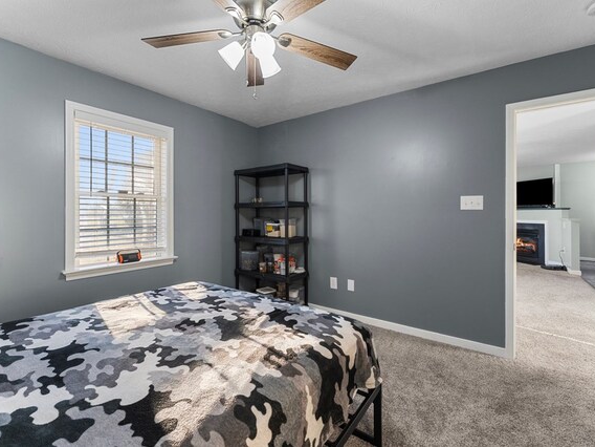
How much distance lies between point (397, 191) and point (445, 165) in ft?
1.67

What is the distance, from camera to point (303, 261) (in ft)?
12.2

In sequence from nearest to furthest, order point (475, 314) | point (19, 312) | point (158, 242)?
point (19, 312) → point (475, 314) → point (158, 242)

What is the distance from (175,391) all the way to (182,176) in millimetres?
2587

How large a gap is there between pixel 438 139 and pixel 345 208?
3.89 ft

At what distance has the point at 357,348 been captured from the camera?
56.5 inches

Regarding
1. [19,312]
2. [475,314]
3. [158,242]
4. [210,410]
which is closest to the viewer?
[210,410]

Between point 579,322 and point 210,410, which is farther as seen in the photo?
point 579,322

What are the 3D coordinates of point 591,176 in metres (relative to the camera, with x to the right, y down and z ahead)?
(6.94, -1.10, 6.72)

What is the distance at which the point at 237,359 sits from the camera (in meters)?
1.20

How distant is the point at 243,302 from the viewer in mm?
1903

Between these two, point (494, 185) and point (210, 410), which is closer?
point (210, 410)

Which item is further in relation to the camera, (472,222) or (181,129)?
(181,129)

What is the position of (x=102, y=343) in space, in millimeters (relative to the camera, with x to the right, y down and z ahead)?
(-893, 549, 1372)

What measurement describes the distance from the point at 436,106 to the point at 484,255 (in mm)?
1452

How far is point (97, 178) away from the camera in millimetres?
2633

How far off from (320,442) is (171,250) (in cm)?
251

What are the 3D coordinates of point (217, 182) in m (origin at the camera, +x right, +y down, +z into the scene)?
(-0.96, -0.50, 3.55)

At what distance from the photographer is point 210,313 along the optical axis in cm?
175

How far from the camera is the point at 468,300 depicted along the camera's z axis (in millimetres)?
2631

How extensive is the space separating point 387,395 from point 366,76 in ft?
8.42

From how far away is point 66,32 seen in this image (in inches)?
79.5

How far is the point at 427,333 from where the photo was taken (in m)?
2.85
